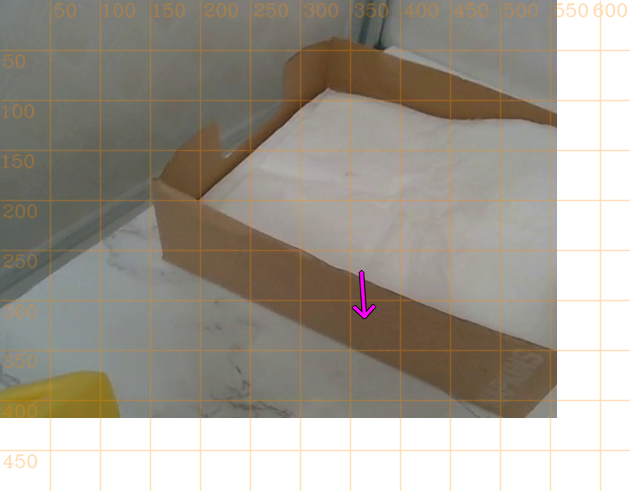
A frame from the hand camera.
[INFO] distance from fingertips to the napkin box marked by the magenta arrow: 0.12 m
